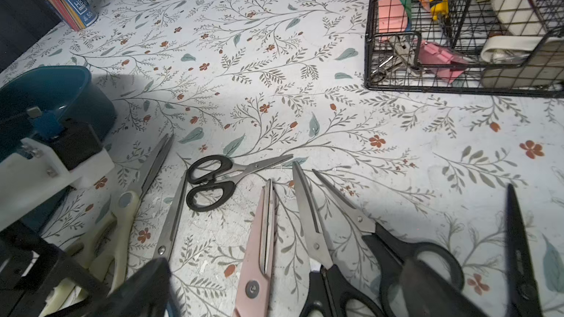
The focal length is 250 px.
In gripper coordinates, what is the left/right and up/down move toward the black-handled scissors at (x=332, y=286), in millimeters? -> 32 to the right / 96 down
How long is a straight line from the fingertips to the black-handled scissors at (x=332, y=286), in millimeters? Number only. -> 116
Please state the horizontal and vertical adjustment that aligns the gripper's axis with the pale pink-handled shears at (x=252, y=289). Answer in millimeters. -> 31 to the left / 110 down
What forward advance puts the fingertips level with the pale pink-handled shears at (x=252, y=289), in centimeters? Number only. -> 6.3
